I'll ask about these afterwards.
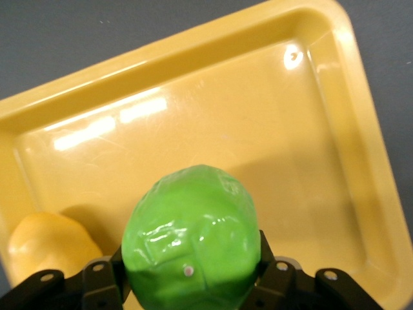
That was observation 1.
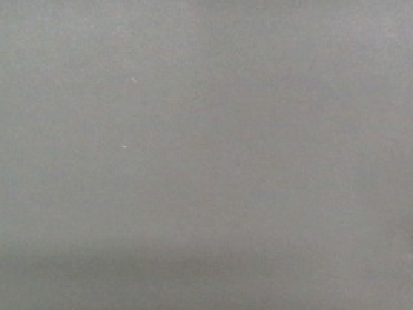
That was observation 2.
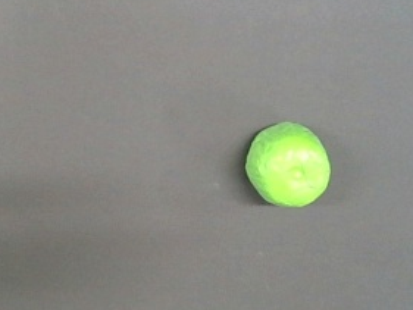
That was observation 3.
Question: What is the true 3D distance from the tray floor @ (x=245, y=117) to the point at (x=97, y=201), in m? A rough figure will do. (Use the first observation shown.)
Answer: approx. 0.16 m

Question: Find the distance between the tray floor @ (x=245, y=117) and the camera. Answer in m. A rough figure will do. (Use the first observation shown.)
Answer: approx. 0.22 m

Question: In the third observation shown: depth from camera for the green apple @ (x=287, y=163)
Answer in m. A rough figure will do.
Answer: approx. 0.51 m

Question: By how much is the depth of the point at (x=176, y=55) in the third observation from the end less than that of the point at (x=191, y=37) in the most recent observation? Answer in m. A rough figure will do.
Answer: 0.35 m

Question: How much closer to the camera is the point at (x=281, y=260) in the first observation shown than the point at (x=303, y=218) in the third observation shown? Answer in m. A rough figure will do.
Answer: 0.48 m

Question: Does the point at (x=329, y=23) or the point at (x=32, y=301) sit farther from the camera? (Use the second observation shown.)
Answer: the point at (x=32, y=301)

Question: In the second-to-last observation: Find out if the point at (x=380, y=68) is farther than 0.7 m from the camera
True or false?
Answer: false

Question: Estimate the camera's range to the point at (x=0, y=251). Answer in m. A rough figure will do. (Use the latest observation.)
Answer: approx. 0.57 m

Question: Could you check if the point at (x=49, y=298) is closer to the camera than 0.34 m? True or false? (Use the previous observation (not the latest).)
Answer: false

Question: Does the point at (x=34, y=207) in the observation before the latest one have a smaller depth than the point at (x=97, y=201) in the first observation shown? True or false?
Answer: false

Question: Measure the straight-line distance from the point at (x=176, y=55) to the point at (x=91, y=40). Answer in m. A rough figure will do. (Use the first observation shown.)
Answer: approx. 0.09 m

